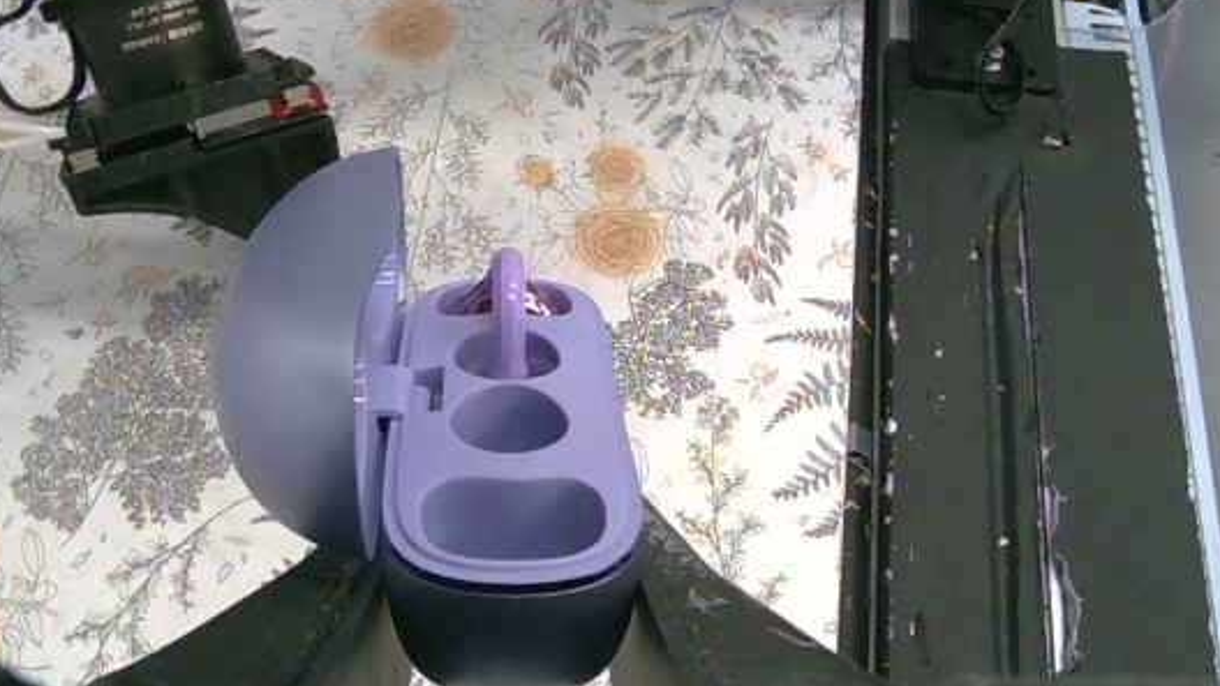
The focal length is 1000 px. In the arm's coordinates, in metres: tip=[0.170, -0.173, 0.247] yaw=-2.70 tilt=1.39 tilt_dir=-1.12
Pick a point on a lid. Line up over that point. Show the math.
Lid: at (306, 329)
Spot straight below the gripper: (510, 511)
Offset right in the picture ≈ -0.018 m
Offset up in the picture ≈ -0.001 m
Picture right, in the arm's axes = (cos(yaw), sin(yaw)) = (cos(-2.70), sin(-2.70)) = (-0.904, -0.427)
Picture up, in the arm's axes = (-sin(yaw), cos(yaw)) = (0.427, -0.904)
Move = offset right × picture right + offset up × picture up = -0.018 × (-0.904, -0.427) + (-0.001) × (0.427, -0.904) = (0.016, 0.009) m
Target = tip + move = (0.170, -0.173) + (0.016, 0.009) = (0.186, -0.164) m
Length of the move = √(0.016² + 0.009²) = 0.018 m
Lined up to begin with (within 0.02 m)? 0.018 < 0.02, so yes
